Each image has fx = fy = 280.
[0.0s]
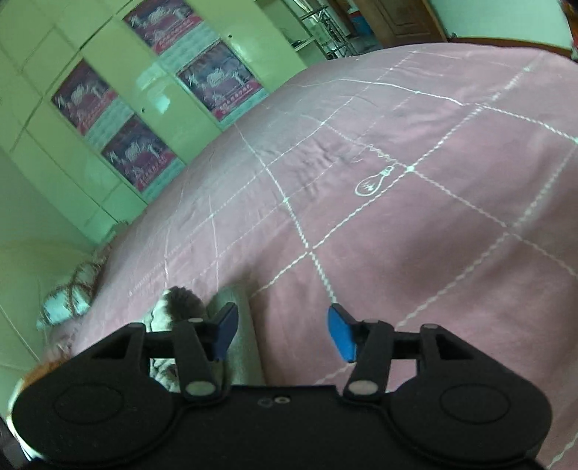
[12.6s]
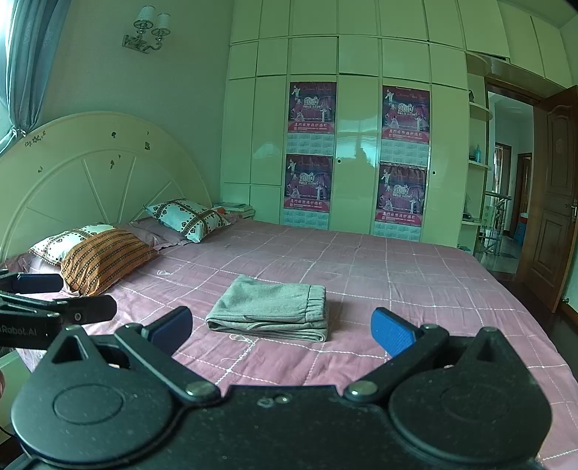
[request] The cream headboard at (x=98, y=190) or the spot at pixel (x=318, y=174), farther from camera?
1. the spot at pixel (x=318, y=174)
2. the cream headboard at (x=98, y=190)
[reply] 1
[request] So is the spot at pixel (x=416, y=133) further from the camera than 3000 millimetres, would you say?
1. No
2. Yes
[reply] 1
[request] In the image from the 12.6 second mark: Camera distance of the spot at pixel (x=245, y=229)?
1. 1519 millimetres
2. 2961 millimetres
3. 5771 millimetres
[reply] 1
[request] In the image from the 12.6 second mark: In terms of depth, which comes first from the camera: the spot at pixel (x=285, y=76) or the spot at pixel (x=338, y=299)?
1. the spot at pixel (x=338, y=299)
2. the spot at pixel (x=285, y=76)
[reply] 1
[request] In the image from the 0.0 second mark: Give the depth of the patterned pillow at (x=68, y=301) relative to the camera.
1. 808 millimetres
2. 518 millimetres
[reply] 1
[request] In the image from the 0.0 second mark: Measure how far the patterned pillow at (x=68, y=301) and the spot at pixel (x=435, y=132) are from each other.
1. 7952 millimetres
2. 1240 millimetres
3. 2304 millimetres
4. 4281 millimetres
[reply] 2
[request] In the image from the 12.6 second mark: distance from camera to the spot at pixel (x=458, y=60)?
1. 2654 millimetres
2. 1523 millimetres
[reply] 2
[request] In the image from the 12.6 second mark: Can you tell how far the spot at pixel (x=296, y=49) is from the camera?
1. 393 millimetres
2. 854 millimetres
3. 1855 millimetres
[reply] 3
